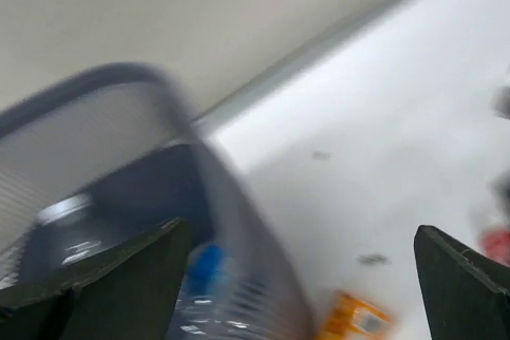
(1) Along the gripper's forward direction, how far do the fingertips have left to the orange bottle, in centimetres?
Solution: about 6.0 cm
(2) Need the left-right offset of the orange bottle wrt the fingertips. In centimetres, please.
Solution: 3.9 cm to the right
